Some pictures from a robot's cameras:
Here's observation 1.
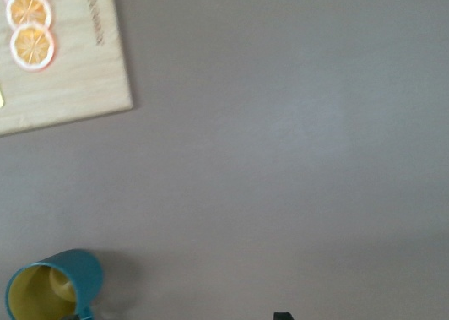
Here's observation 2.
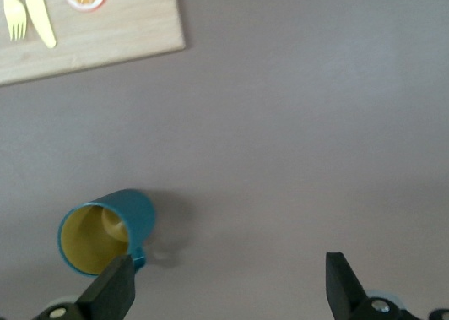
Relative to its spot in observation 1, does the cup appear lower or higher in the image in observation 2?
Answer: Higher
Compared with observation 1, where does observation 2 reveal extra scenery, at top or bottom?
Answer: Bottom
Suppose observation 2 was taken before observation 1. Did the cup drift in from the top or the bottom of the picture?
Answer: The top
